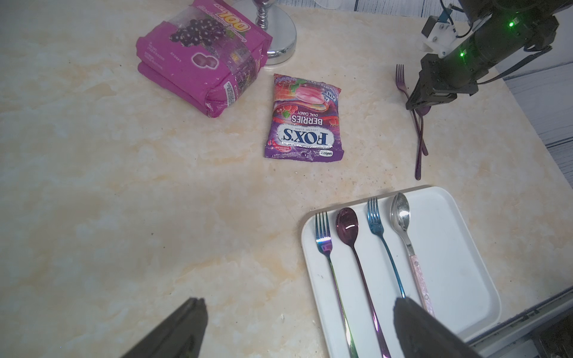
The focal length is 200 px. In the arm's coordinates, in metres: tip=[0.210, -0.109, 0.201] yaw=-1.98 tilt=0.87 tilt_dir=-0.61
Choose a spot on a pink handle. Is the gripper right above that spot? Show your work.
Pink handle: at (416, 270)
Where the gripper would land: (258, 281)
Offset right in the picture ≈ 0.242 m
Offset up in the picture ≈ 0.011 m
Picture right, in the arm's axes = (cos(yaw), sin(yaw)) = (cos(-1.98), sin(-1.98)) = (-0.398, -0.917)
Picture up, in the arm's axes = (-sin(yaw), cos(yaw)) = (0.917, -0.398)
Move = offset right × picture right + offset up × picture up = 0.242 × (-0.398, -0.917) + 0.011 × (0.917, -0.398) = (-0.086, -0.226) m
Target = tip + move = (0.210, -0.109) + (-0.086, -0.226) = (0.124, -0.335) m
Length of the move = √((-0.086)² + (-0.226)²) = 0.242 m
Lined up (within 0.02 m)? 0.242 ≥ 0.02, so no
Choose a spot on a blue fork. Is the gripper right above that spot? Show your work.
Blue fork: at (373, 213)
Where the gripper would land: (258, 281)
Offset right in the picture ≈ 0.179 m
Offset up in the picture ≈ 0.093 m
Picture right, in the arm's axes = (cos(yaw), sin(yaw)) = (cos(-1.98), sin(-1.98)) = (-0.398, -0.917)
Picture up, in the arm's axes = (-sin(yaw), cos(yaw)) = (0.917, -0.398)
Move = offset right × picture right + offset up × picture up = 0.179 × (-0.398, -0.917) + 0.093 × (0.917, -0.398) = (0.014, -0.201) m
Target = tip + move = (0.210, -0.109) + (0.014, -0.201) = (0.224, -0.310) m
Length of the move = √(0.014² + (-0.201)²) = 0.201 m
Lined up (within 0.02 m)? 0.201 ≥ 0.02, so no
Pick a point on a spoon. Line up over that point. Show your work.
Spoon: at (347, 220)
Where the gripper would land: (258, 281)
Offset right in the picture ≈ 0.124 m
Offset up in the picture ≈ 0.076 m
Picture right, in the arm's axes = (cos(yaw), sin(yaw)) = (cos(-1.98), sin(-1.98)) = (-0.398, -0.917)
Picture up, in the arm's axes = (-sin(yaw), cos(yaw)) = (0.917, -0.398)
Move = offset right × picture right + offset up × picture up = 0.124 × (-0.398, -0.917) + 0.076 × (0.917, -0.398) = (0.020, -0.144) m
Target = tip + move = (0.210, -0.109) + (0.020, -0.144) = (0.230, -0.253) m
Length of the move = √(0.020² + (-0.144)²) = 0.145 m
Lined up before moving (within 0.02 m)? 0.145 ≥ 0.02, so no
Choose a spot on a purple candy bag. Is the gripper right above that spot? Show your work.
Purple candy bag: at (305, 129)
Where the gripper would land: (258, 281)
Offset right in the picture ≈ 0.061 m
Offset up in the picture ≈ 0.209 m
Picture right, in the arm's axes = (cos(yaw), sin(yaw)) = (cos(-1.98), sin(-1.98)) = (-0.398, -0.917)
Picture up, in the arm's axes = (-sin(yaw), cos(yaw)) = (0.917, -0.398)
Move = offset right × picture right + offset up × picture up = 0.061 × (-0.398, -0.917) + 0.209 × (0.917, -0.398) = (0.167, -0.139) m
Target = tip + move = (0.210, -0.109) + (0.167, -0.139) = (0.377, -0.248) m
Length of the move = √(0.167² + (-0.139)²) = 0.217 m
Lined up (within 0.02 m)? 0.217 ≥ 0.02, so no
